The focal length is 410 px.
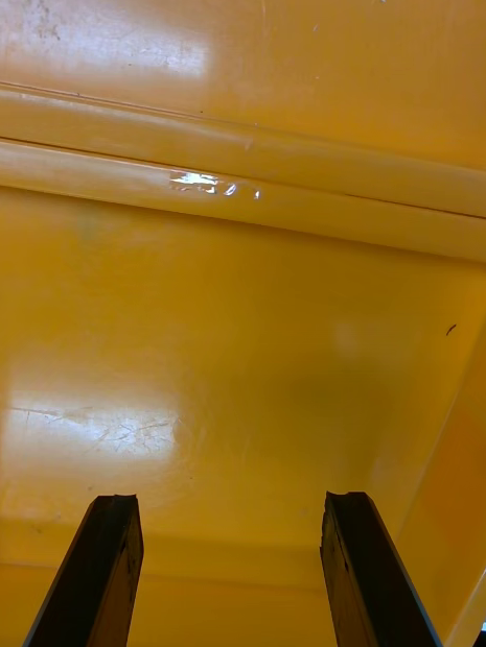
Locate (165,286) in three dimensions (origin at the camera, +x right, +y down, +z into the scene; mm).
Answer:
(-41, -20, 218)

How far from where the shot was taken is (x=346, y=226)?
0.146m

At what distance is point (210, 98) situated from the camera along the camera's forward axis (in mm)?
186

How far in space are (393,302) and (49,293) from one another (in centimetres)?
18.6

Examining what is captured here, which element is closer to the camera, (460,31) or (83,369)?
(460,31)

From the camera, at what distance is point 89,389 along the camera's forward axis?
239mm

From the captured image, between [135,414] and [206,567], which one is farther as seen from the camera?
[206,567]

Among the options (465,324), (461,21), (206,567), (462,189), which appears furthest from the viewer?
(206,567)

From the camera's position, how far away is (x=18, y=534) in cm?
28.1

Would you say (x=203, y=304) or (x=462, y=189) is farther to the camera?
(x=203, y=304)

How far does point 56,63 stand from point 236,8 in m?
0.083

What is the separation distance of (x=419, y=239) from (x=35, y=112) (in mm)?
139

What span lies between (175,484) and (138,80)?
232 millimetres

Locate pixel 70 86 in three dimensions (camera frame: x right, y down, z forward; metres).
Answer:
(-0.079, -0.108, 0.181)

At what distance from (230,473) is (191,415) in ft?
0.163

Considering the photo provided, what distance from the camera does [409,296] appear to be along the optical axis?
0.740 ft

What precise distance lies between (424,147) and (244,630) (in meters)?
0.328

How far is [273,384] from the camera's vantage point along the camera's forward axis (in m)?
0.243

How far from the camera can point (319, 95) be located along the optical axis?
0.615 ft

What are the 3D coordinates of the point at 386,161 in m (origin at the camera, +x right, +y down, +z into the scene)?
(0.049, -0.055, 0.139)

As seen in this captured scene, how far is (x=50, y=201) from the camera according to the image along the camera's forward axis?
0.199 m

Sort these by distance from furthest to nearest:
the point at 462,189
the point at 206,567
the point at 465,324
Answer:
the point at 206,567
the point at 465,324
the point at 462,189

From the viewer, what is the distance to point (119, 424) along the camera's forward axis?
249mm
